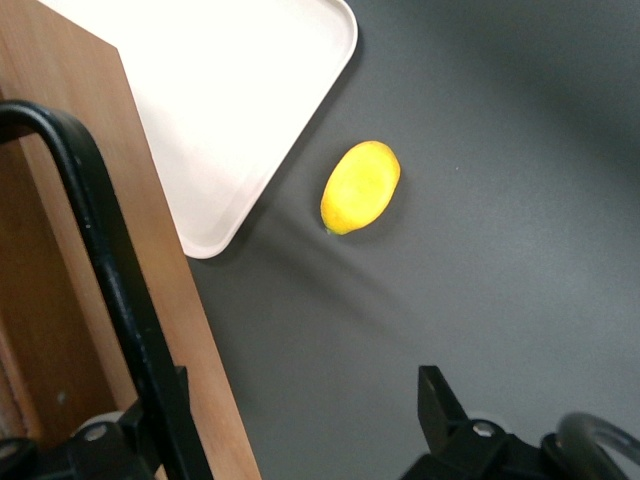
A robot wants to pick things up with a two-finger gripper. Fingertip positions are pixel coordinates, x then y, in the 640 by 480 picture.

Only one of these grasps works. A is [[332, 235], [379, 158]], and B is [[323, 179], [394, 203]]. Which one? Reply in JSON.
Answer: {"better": "B", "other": "finger_hits_object"}

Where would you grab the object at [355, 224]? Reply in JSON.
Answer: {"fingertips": [[324, 168], [395, 211]]}

